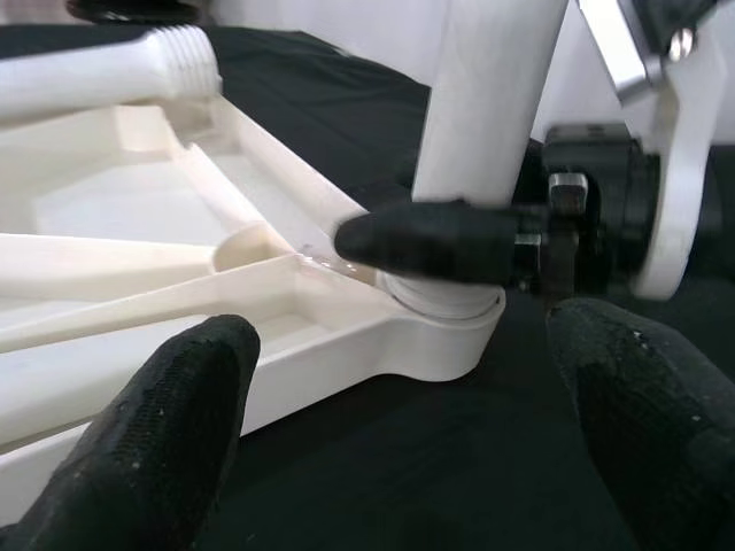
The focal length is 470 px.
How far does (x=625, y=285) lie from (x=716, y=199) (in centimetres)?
3.5

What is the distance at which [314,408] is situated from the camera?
0.18 metres

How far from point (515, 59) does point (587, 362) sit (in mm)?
109

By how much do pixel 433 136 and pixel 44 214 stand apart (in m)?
0.23

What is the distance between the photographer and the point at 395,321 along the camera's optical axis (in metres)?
0.18

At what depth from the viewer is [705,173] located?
13.5 cm

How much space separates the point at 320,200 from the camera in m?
0.28

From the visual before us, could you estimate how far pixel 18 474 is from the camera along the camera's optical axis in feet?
0.34

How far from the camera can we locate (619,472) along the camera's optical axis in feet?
0.24

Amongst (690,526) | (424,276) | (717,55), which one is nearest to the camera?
(690,526)

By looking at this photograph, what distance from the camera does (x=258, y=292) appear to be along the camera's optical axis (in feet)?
0.65

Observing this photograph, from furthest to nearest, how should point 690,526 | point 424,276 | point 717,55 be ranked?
point 424,276, point 717,55, point 690,526

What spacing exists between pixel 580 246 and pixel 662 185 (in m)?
0.03

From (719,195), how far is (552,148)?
48 millimetres

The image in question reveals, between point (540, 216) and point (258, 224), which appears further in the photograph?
point (258, 224)

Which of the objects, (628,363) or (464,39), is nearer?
(628,363)

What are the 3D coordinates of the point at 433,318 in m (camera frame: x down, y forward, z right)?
(0.015, 0.183, 0.025)

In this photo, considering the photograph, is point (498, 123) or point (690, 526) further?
point (498, 123)

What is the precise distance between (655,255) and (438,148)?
8.0 cm

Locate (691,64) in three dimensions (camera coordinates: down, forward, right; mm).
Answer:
(-56, 121, 84)

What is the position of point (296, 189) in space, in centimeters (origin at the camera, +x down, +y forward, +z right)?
(-5.8, 30.2, -4.7)

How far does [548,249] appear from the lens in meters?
0.15

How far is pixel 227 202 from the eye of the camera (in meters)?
0.27
